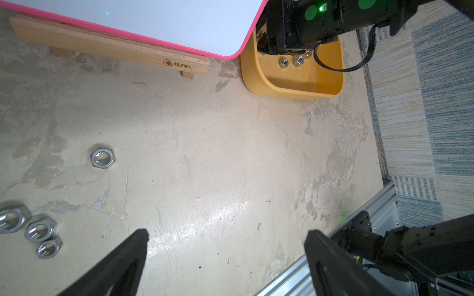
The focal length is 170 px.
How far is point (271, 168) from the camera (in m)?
0.34
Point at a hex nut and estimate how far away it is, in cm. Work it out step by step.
Position in the image: (48, 248)
Edges: (46, 240), (52, 257)
Size in the image = √((52 - 46)² + (257 - 240)²) = 18 px
True size ≈ 2.0 cm
Distance = focal length × true size / size in the image = 170 × 2.0 / 18 = 18.9 cm
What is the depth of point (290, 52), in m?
0.26
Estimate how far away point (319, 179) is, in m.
0.41
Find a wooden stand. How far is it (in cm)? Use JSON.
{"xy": [68, 39], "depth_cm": 16.5}
